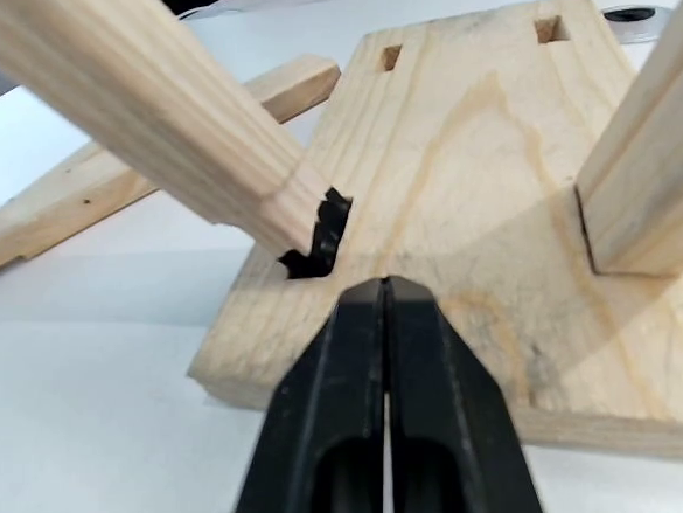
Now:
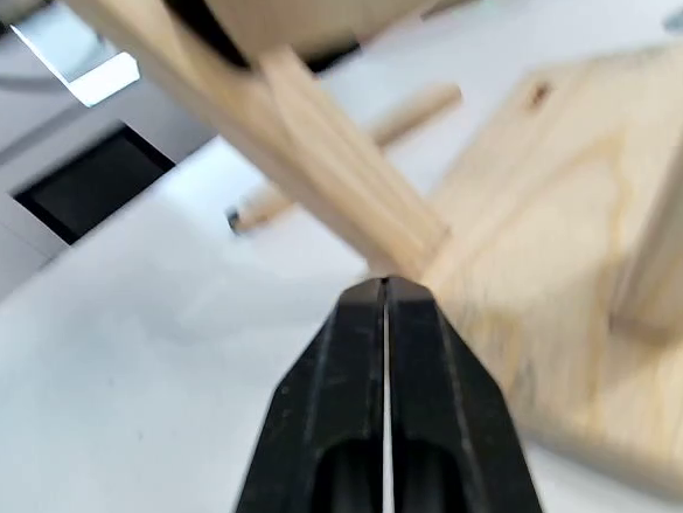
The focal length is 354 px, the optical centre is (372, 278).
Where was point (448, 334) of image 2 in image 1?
on the gripper
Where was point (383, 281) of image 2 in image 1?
on the gripper
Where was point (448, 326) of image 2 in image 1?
on the gripper
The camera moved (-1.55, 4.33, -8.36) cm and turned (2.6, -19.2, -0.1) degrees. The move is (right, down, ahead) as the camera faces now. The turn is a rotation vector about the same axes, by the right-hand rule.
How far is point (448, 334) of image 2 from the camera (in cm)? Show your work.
Match in image 1: it moves with the camera, so can't triangulate
Estimated depth: about 7.1 cm
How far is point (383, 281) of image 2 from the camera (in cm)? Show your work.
Match in image 1: it moves with the camera, so can't triangulate
Estimated depth: about 9.4 cm
